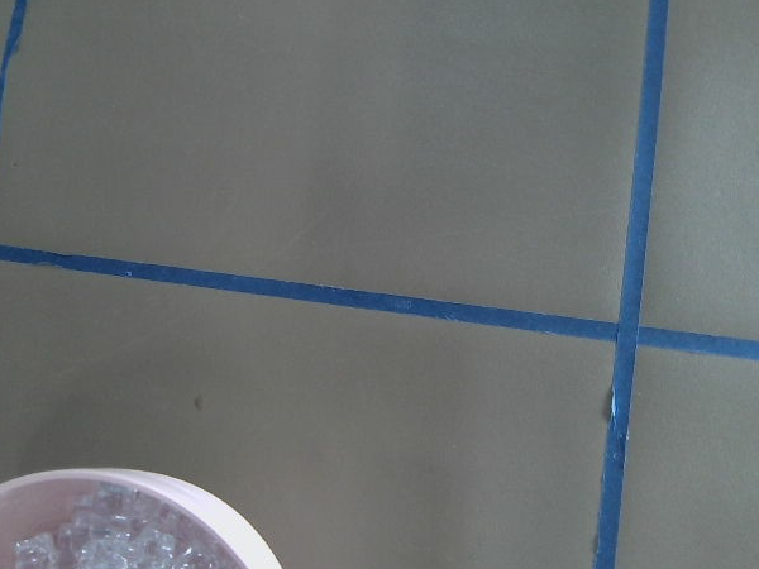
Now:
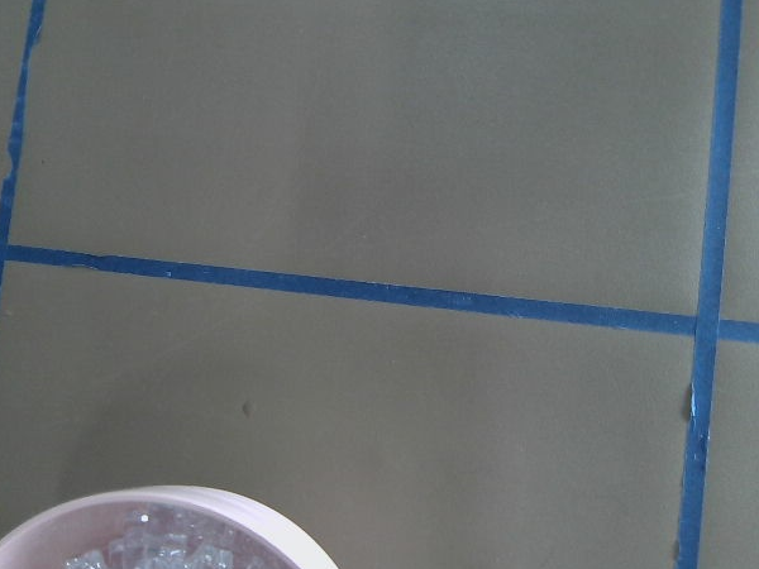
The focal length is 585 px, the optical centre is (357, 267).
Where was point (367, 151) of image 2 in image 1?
[319, 162]
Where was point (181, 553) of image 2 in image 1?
[126, 536]
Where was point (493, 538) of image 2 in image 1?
[426, 529]
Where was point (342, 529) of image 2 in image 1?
[284, 519]
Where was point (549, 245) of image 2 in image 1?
[484, 254]
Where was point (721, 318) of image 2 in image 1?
[641, 325]
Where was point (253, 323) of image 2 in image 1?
[207, 321]
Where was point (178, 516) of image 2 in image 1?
[126, 501]
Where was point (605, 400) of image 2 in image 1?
[532, 400]
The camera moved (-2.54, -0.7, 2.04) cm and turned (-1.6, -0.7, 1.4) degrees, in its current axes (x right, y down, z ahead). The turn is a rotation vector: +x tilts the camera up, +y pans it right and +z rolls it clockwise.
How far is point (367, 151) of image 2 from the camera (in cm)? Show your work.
In image 1: (319, 162)
Lens distortion: small
Corrected for the turn = (319, 162) rotated by (1.6, 0.7, -1.4) degrees = (323, 146)
Shift in x = 323 - 367 = -44 px
Pixels from centre = 323 - 357 = -34 px
Depth = (focal length · move right - pixels from centre · move ahead) / shift = (585 · (-2.54) - (-34) · 2.04) / (-44) = (-1485.9 - (-69.36)) / (-44) = -1416.54 / (-44) = 32.2 cm
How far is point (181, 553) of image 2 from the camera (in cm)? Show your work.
In image 1: (126, 536)
Lens distortion: small
Corrected for the turn = (126, 536) rotated by (1.6, 0.7, -1.4) degrees = (143, 521)
Shift in x = 143 - 181 = -38 px
Pixels from centre = 143 - 357 = -214 px
Depth = (focal length · move right - pixels from centre · move ahead) / shift = (585 · (-2.54) - (-214) · 2.04) / (-38) = (-1485.9 - (-436.56)) / (-38) = -1049.34 / (-38) = 27.6 cm
